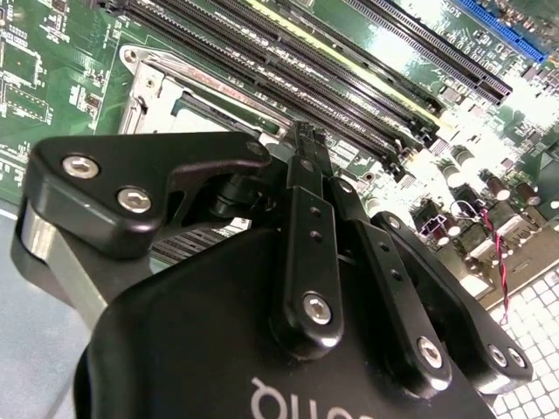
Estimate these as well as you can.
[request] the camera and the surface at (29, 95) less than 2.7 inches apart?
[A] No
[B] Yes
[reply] [A] No
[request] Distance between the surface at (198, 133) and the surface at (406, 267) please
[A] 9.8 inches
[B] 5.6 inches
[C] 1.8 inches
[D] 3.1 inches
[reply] [D] 3.1 inches
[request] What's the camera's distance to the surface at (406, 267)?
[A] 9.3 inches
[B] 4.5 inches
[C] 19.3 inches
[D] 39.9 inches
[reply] [B] 4.5 inches
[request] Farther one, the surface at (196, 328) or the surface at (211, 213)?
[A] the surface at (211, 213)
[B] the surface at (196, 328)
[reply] [A] the surface at (211, 213)
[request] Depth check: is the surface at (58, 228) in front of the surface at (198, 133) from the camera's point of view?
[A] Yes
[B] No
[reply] [A] Yes
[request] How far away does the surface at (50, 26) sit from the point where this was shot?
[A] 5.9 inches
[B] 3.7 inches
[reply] [A] 5.9 inches
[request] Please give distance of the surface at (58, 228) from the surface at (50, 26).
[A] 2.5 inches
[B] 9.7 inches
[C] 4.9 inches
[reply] [C] 4.9 inches
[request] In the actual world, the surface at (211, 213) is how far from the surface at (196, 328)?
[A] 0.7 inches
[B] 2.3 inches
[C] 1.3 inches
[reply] [B] 2.3 inches
